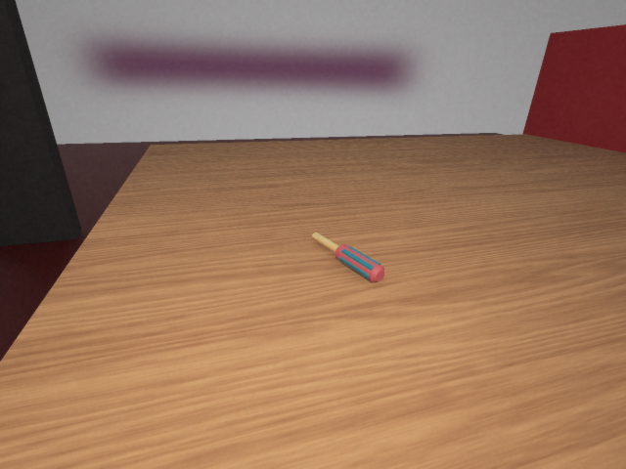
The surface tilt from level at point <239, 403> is 0°.
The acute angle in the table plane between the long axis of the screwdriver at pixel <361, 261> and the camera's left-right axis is 55°.
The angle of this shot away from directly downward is 65°.
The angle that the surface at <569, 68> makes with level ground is 90°.
